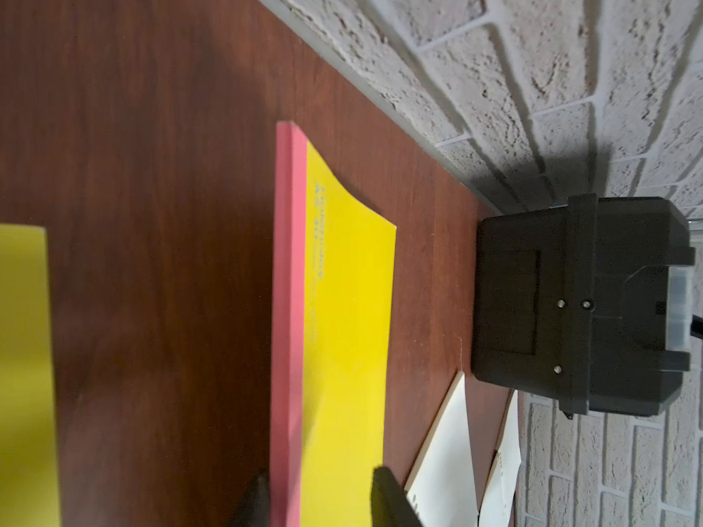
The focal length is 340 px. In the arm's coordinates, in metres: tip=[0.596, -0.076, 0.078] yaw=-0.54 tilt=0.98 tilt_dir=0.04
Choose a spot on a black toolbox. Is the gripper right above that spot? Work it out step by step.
Black toolbox: at (582, 307)
Going straight down, the gripper lands at: (307, 467)
Gap right in the image ≈ 0.340 m
Gap up in the image ≈ 0.031 m
Image right, in the arm's axes = (cos(yaw), sin(yaw)) = (cos(-0.54), sin(-0.54)) = (0.858, -0.514)
Image up, in the arm's axes = (-sin(yaw), cos(yaw)) = (0.514, 0.858)
Move = gap right * image right + gap up * image up = 0.340 * (0.858, -0.514) + 0.031 * (0.514, 0.858) = (0.308, -0.148) m
Target = tip + move = (0.596, -0.076) + (0.308, -0.148) = (0.904, -0.224) m
Distance to move = sqrt(0.308^2 + (-0.148)^2) = 0.342 m
Lined up (within 0.02 m)? 0.342 >= 0.02, so no
